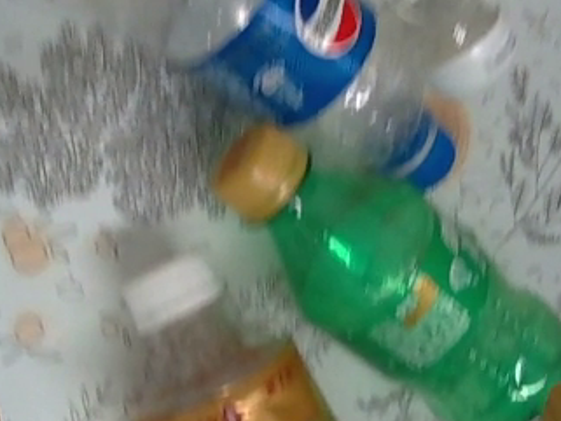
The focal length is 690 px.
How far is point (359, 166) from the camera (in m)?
0.24
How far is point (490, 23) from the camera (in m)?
0.27
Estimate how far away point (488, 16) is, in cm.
26.8
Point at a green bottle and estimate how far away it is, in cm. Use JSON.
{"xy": [394, 282], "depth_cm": 21.8}
